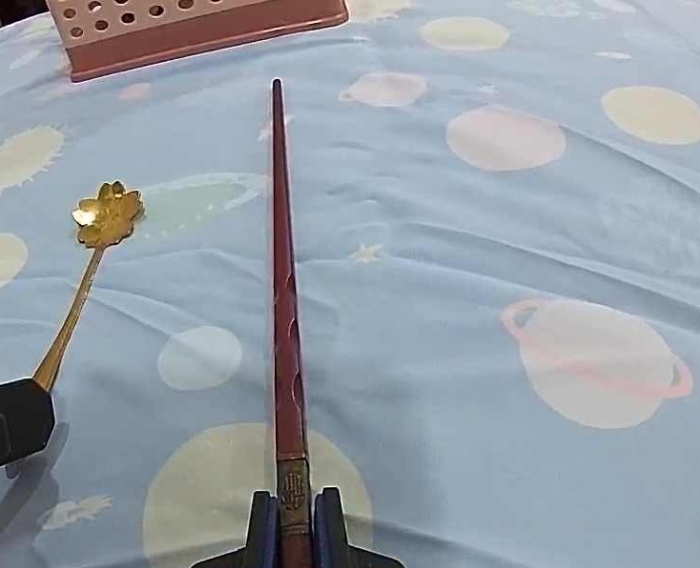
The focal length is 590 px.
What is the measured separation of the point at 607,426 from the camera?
130mm

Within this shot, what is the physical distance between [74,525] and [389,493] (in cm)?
7.7

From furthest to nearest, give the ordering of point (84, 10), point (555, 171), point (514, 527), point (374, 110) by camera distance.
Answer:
point (84, 10) → point (374, 110) → point (555, 171) → point (514, 527)

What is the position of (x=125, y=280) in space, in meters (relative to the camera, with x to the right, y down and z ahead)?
(-0.074, -0.002, 0.187)

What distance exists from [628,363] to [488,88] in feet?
0.517

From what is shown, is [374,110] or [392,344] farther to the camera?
[374,110]

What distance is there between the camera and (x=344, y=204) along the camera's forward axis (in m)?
0.201

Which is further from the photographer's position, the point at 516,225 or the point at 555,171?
the point at 555,171

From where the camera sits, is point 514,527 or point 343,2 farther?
point 343,2

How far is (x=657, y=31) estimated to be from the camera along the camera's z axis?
31.3 centimetres

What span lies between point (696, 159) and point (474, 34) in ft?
0.489

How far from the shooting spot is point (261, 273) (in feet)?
0.590

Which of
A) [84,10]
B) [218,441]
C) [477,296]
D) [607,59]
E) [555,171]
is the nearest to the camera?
[218,441]

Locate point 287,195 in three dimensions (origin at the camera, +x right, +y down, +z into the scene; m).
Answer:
(-0.021, -0.031, 0.205)

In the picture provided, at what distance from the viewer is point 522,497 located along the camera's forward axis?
12.0 centimetres

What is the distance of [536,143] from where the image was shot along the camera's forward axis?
8.62 inches

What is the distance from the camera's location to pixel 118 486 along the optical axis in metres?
0.130

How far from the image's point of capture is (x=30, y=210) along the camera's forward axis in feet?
0.763

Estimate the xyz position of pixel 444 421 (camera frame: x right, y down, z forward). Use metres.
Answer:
(0.023, 0.032, 0.136)

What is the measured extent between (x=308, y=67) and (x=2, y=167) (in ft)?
0.553

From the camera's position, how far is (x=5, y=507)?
0.419 feet

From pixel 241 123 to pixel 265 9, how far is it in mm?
124

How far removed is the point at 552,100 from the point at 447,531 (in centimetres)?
19.8
